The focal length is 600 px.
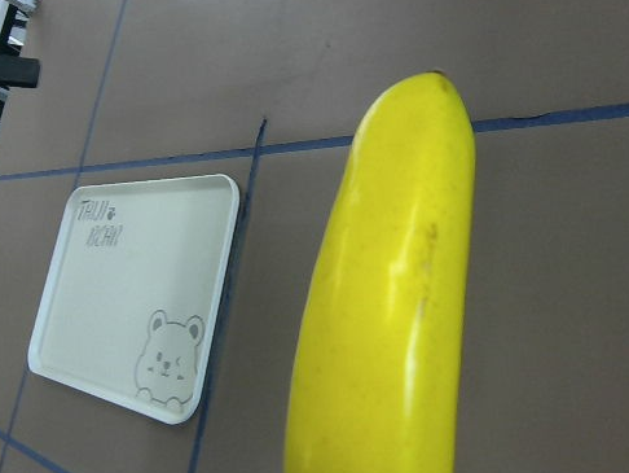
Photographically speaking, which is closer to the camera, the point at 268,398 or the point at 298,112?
the point at 268,398

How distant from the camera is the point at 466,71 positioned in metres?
0.498

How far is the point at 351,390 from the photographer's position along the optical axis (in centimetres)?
12.7

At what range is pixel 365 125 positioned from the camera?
165mm

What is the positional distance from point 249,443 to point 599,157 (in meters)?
0.382

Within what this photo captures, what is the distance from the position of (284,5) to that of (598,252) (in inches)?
18.03

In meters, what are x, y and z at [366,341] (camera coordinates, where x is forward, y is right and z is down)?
(0.129, 0.011, 0.022)

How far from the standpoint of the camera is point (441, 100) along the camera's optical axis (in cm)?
16.2

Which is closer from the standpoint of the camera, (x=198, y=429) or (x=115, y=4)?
(x=198, y=429)

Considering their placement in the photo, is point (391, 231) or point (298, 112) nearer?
point (391, 231)

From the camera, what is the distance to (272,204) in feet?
2.014

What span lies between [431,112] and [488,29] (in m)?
0.381

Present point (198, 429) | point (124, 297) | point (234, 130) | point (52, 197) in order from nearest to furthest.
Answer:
point (198, 429), point (234, 130), point (124, 297), point (52, 197)

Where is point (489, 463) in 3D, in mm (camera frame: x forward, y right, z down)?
(410, 118, 152)

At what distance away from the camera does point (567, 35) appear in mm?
446

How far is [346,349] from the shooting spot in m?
0.130

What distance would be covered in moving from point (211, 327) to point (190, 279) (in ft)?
0.233

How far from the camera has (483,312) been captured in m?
0.438

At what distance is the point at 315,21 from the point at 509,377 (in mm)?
421

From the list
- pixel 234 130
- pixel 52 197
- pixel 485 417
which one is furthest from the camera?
pixel 52 197

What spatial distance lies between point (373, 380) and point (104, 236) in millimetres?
751

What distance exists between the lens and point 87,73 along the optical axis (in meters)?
0.990

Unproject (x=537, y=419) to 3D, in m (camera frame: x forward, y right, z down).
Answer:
(0.396, 0.146, 0.119)
